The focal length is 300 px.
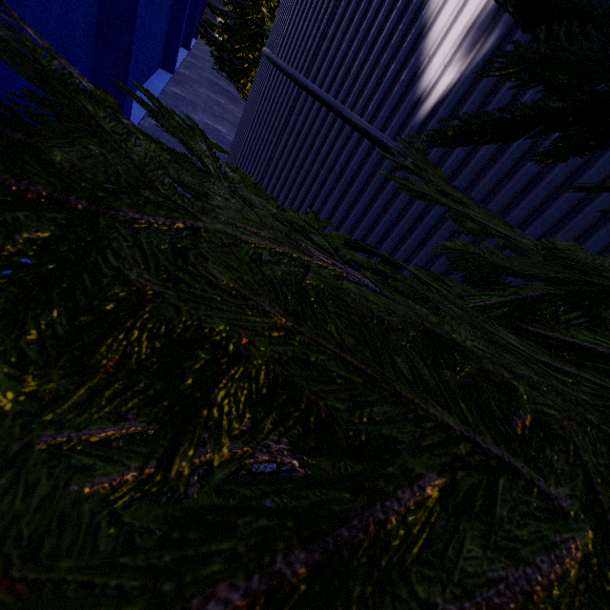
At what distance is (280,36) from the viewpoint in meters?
4.95

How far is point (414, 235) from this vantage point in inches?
123

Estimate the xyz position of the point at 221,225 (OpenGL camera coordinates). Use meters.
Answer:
(-0.17, 0.17, -0.64)

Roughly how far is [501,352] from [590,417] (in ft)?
0.75

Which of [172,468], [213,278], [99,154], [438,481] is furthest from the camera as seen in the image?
[99,154]

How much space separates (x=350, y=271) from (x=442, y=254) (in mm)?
1018

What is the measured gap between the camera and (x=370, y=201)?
340 cm

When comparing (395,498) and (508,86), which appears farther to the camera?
(508,86)

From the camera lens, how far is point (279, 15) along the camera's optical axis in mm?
5406

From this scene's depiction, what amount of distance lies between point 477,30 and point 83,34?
5.19 metres

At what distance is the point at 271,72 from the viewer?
5.05 metres

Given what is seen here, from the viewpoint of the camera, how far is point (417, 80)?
2920mm

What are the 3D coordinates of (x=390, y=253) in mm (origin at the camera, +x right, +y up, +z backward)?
(928, 565, -3316)

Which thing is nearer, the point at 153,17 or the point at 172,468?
the point at 172,468

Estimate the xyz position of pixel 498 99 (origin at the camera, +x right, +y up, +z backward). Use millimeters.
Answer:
(1600, 1694, -2516)

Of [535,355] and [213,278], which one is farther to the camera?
[535,355]

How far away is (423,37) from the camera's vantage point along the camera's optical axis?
2.84m

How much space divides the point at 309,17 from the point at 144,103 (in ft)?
15.1

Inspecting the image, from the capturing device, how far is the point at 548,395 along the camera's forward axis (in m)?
0.70

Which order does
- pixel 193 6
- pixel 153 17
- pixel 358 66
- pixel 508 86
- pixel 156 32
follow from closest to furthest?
pixel 508 86 → pixel 358 66 → pixel 153 17 → pixel 156 32 → pixel 193 6

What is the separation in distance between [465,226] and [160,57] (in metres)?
15.5

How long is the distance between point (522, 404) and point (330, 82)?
4291 mm

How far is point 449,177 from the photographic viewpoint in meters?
2.83
